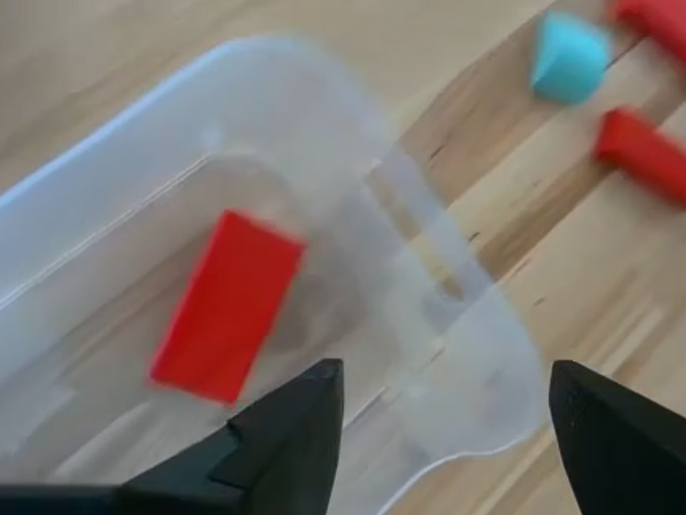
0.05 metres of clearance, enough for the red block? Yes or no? yes
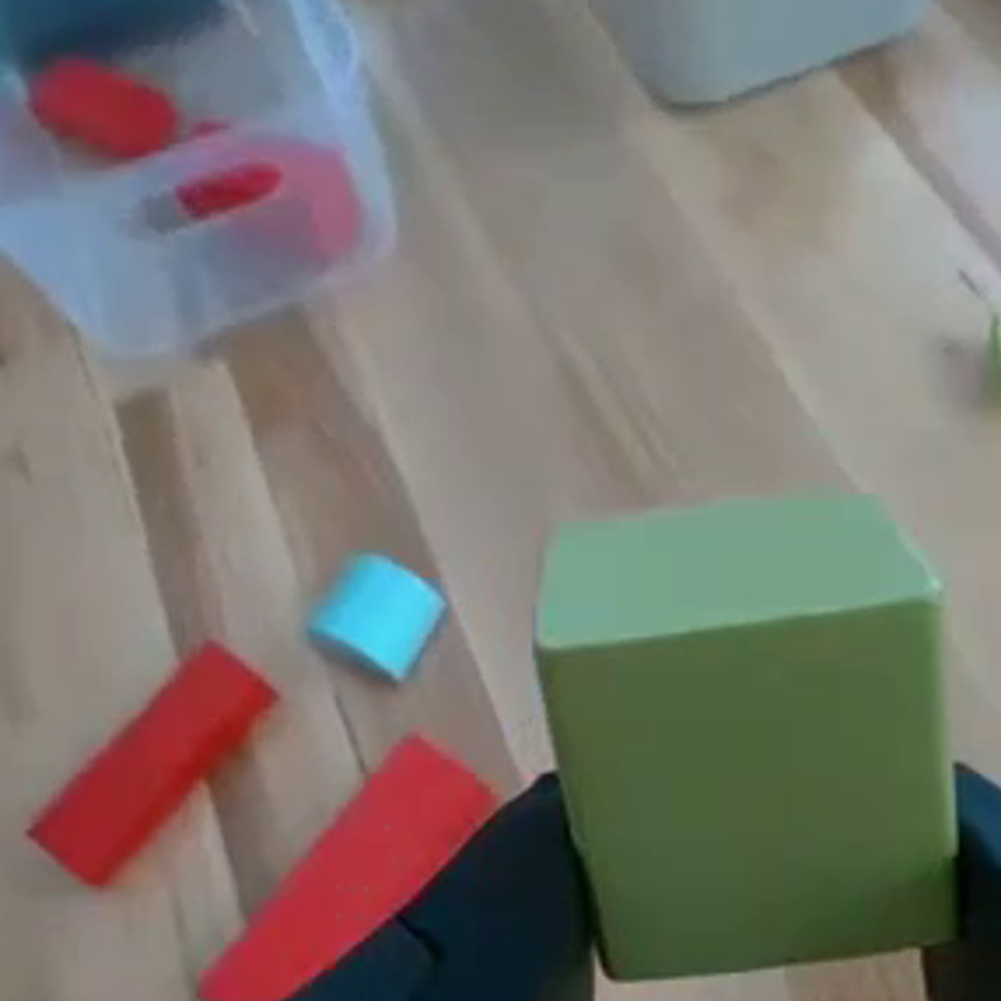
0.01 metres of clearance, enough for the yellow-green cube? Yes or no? no
